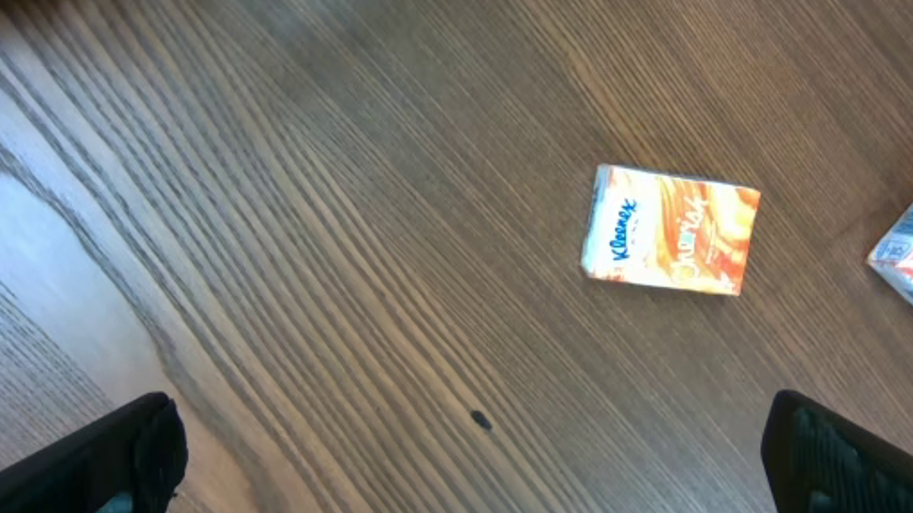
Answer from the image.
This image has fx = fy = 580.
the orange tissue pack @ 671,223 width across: 0.050 metres
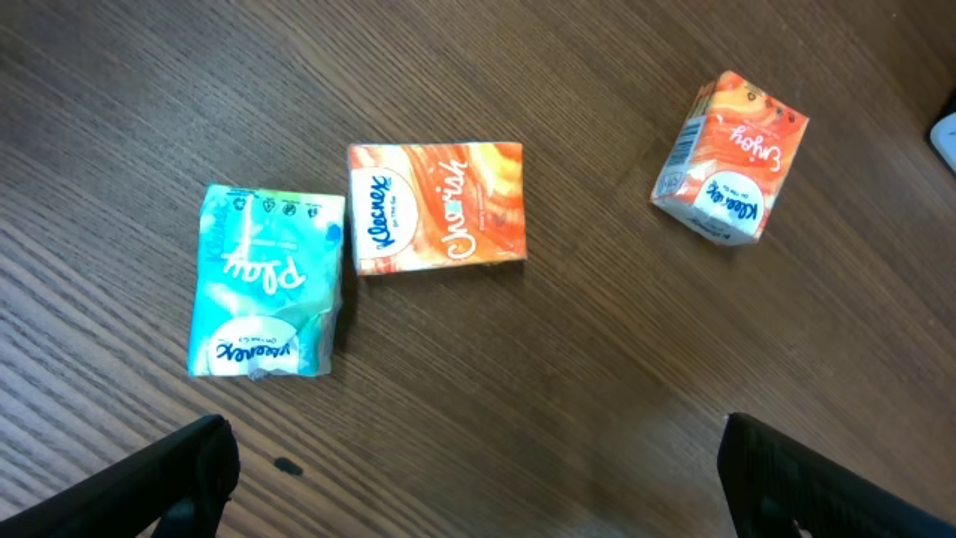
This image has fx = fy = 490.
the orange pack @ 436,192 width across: 0.049 metres
